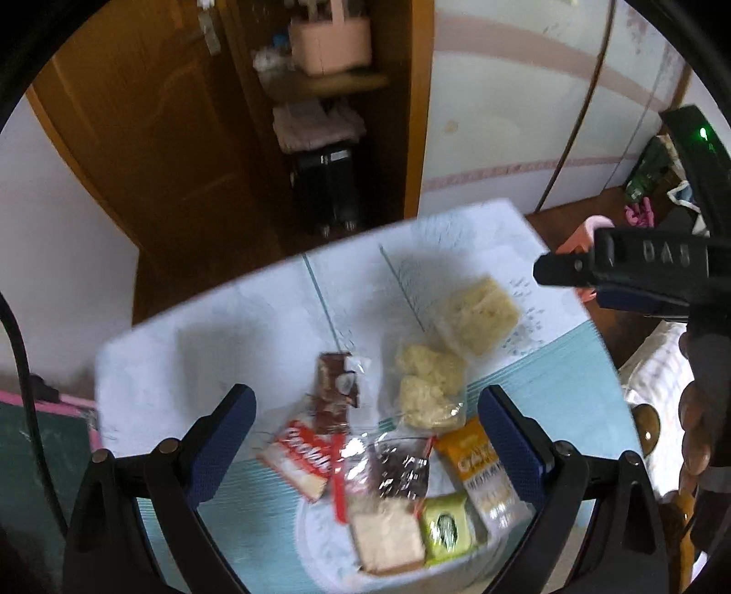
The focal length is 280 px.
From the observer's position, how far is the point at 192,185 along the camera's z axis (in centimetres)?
105.2

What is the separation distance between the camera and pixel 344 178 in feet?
3.028

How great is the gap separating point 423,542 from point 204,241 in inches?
56.76

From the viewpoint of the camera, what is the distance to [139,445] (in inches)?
9.01

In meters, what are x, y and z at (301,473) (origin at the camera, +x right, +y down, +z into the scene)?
(-0.054, 0.142, 0.211)

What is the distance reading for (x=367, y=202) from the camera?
43.20 inches

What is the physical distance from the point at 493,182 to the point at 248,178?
108.7 cm

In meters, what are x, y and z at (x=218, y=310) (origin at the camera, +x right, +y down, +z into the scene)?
(-0.170, 0.000, 0.299)

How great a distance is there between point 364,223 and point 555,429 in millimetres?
1100

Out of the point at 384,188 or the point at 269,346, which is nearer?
the point at 269,346

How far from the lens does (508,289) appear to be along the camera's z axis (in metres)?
0.288

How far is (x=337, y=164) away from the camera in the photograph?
862mm

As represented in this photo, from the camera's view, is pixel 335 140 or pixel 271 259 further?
pixel 271 259

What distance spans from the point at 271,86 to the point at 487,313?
74.1 centimetres

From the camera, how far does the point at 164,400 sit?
0.254 metres

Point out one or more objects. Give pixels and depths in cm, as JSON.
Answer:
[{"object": "table", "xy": [219, 338], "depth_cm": 28.3}, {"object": "green packet", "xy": [446, 526], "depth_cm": 17.9}]

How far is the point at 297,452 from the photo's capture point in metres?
0.217

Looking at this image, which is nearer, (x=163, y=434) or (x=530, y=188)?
(x=163, y=434)
